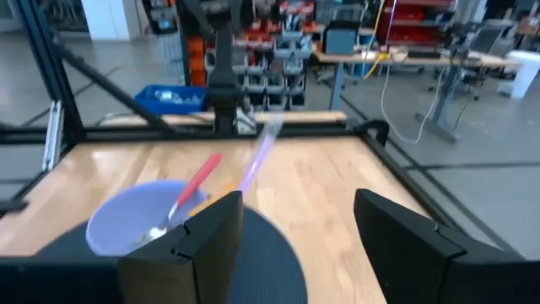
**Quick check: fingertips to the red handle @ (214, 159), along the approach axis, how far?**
29.0 cm.

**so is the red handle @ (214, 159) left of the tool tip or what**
Yep.

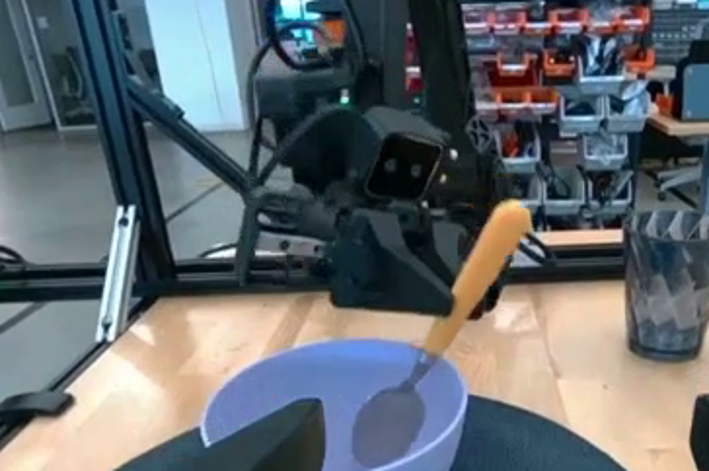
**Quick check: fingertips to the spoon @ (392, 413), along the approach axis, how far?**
26.3 cm.

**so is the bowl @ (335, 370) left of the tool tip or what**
Yep.

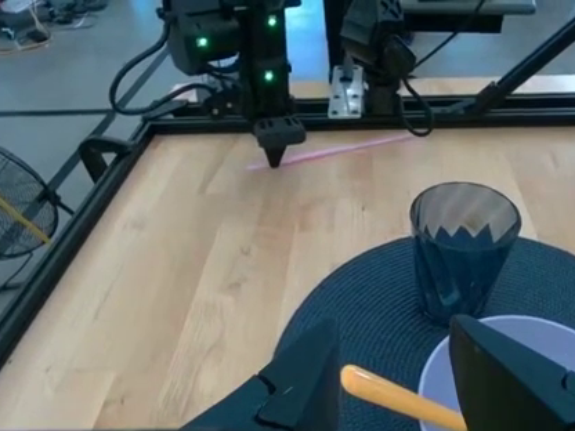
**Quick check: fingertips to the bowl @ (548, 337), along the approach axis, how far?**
19.5 cm.

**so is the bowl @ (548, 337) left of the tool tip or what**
Nope.

